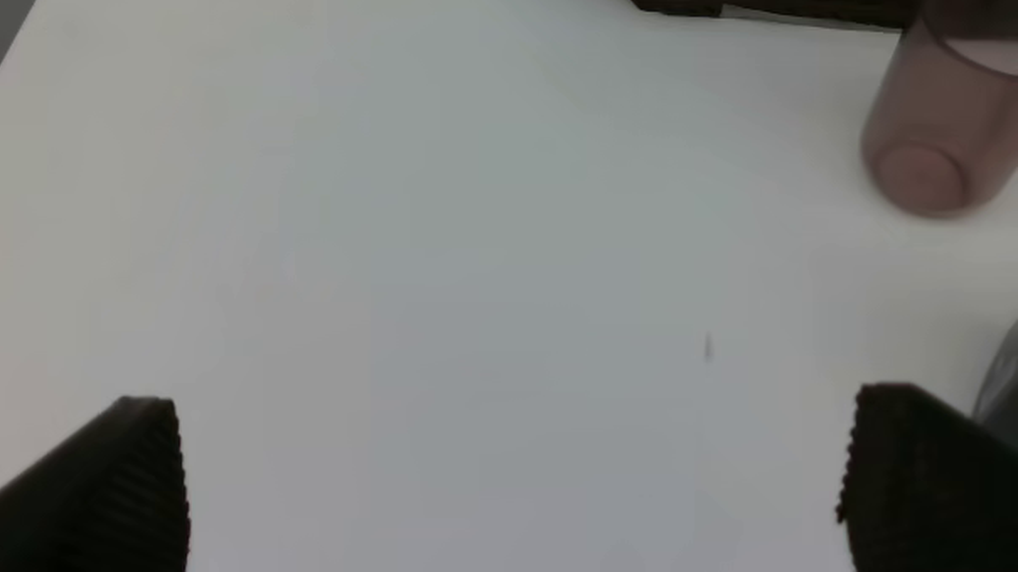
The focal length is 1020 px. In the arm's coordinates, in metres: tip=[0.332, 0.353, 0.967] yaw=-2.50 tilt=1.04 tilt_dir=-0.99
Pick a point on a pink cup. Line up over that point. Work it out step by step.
Pink cup: at (946, 100)
Spot straight below the gripper: below the image
Error right in the image ~ 0.197 m
Error up in the image ~ 0.211 m
Image right, in the arm's axes = (cos(yaw), sin(yaw)) = (cos(-2.50), sin(-2.50)) = (-0.801, -0.598)
Image up, in the arm's axes = (-sin(yaw), cos(yaw)) = (0.598, -0.801)
Move = error right * image right + error up * image up = 0.197 * (-0.801, -0.598) + 0.211 * (0.598, -0.801) = (-0.032, -0.287) m
Goal = tip + move = (0.332, 0.353) + (-0.032, -0.287) = (0.300, 0.066) m
Length of the move = sqrt((-0.032)**2 + (-0.287)**2) = 0.289 m
Lined up already (within 0.02 m)? 0.289 >= 0.02, so no
